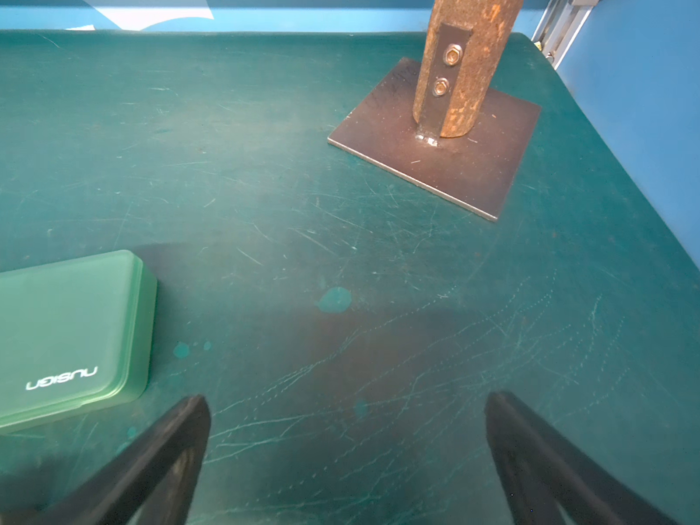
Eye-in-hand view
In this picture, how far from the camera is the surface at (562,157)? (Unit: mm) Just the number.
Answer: 253
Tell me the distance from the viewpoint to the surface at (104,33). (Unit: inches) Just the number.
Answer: 12.3
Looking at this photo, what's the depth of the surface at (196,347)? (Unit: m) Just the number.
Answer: 0.161
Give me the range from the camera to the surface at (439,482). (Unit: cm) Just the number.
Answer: 14.1
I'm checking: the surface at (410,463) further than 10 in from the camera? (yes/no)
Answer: No.
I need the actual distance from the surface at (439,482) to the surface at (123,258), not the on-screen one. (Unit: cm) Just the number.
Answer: 19.1
